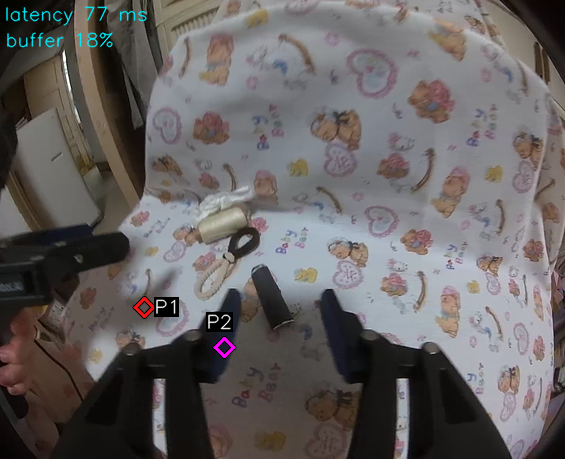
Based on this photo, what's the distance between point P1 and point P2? 13.1 centimeters
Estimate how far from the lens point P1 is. 16.1 centimeters
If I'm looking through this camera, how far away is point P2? 7.9 centimeters
